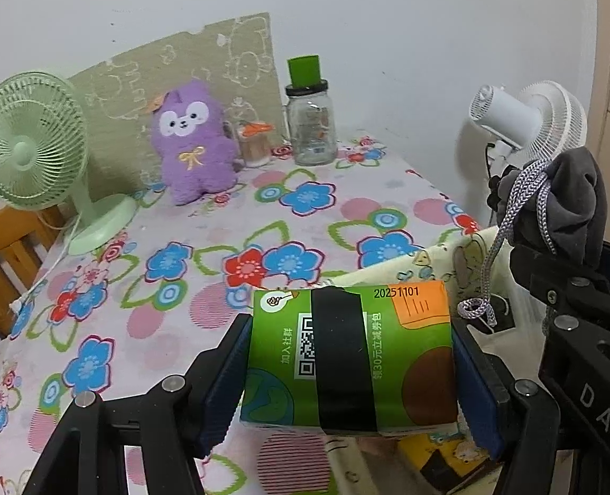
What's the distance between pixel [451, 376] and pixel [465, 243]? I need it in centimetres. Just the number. 14.0
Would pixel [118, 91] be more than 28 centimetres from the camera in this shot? Yes
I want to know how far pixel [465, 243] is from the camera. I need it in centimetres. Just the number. 20.8
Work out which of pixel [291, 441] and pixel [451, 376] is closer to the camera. pixel [451, 376]
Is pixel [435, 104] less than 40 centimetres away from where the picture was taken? No
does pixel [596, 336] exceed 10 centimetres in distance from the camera No
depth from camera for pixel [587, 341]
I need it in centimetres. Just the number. 5.3
